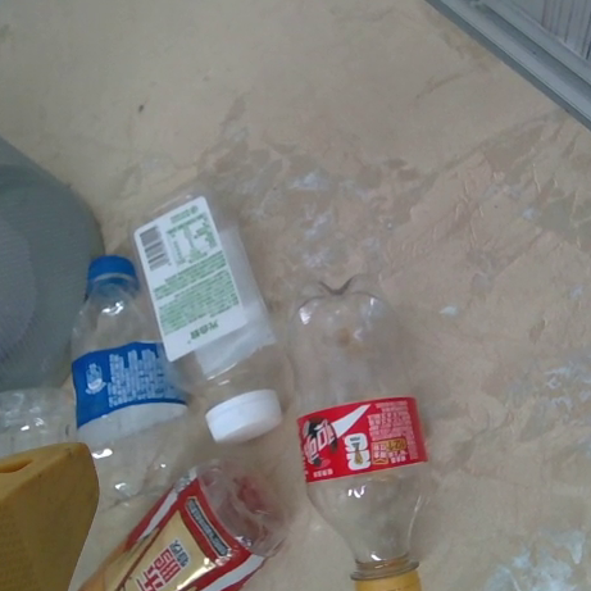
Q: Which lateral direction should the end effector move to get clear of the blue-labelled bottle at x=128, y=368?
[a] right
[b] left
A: a
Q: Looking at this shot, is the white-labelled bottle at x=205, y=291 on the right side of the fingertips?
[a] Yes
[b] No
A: b
